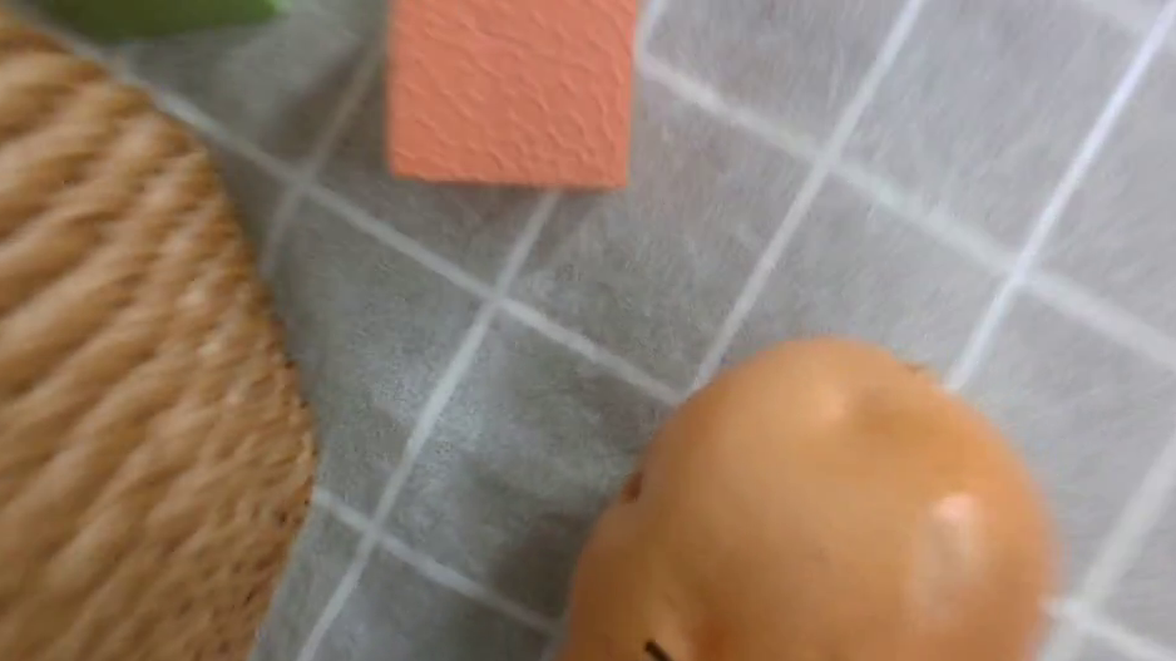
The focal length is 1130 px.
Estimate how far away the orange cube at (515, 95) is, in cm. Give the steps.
True size ~ 3.3 cm
Edge pixels: (385, 95), (631, 95)
Size in the image = 631 - 385 = 246 px
Depth = focal length * true size / size in the image = 1130 * 3.3 / 246 = 15.2 cm
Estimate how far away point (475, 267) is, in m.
0.196
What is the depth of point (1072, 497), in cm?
19.0
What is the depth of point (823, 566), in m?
0.137
